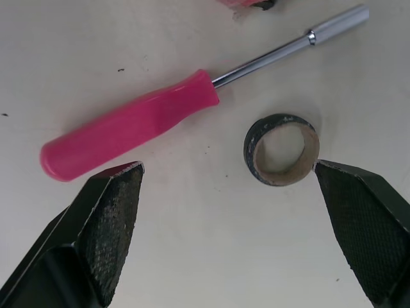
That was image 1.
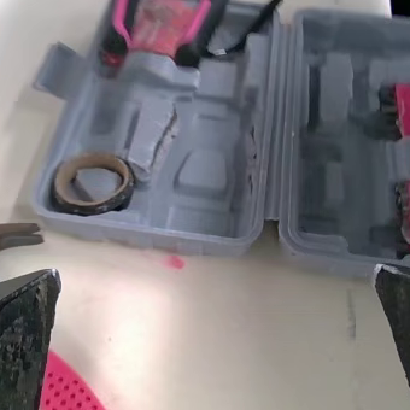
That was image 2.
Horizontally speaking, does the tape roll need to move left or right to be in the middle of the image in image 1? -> left
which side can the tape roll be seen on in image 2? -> left
